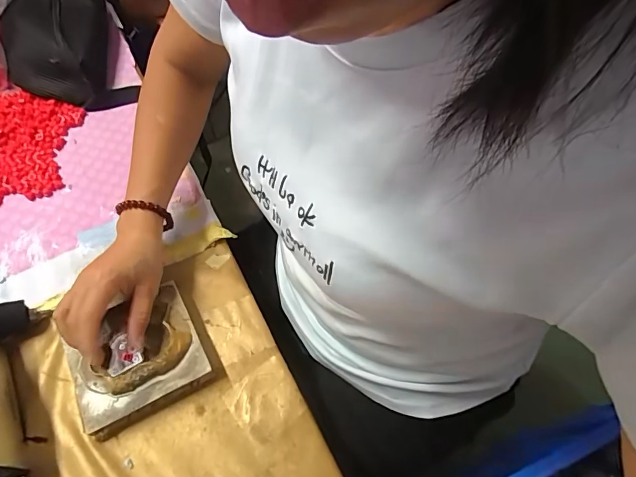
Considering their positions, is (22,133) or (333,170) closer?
(333,170)

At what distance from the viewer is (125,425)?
37.4cm

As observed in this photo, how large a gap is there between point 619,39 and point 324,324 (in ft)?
1.039

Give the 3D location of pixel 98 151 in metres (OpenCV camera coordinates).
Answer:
(-0.293, -0.116, 0.551)

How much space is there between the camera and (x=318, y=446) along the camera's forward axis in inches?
15.04

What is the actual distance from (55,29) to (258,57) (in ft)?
1.728

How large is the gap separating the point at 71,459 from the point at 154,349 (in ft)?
0.373

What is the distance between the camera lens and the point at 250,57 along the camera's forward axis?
261 millimetres

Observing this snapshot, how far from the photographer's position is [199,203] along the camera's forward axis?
0.508 metres

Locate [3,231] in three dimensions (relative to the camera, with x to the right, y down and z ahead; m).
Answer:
(-0.371, -0.008, 0.479)

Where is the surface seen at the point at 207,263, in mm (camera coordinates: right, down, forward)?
(-123, 27, 468)

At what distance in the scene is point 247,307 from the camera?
1.463ft

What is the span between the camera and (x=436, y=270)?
0.200 metres

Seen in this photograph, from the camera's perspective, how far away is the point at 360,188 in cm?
22.1

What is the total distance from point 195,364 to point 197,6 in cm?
30.8

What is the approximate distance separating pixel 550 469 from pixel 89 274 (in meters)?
0.554

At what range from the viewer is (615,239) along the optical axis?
0.492 feet

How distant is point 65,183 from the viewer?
0.519 m

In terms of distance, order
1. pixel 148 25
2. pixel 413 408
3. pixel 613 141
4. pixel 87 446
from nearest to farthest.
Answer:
pixel 613 141 < pixel 87 446 < pixel 413 408 < pixel 148 25

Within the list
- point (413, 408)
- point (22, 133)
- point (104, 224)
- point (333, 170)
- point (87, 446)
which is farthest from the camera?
point (22, 133)

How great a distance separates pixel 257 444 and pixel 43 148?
1.520 feet

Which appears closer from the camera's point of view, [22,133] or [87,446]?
[87,446]

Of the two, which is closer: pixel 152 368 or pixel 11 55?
pixel 152 368
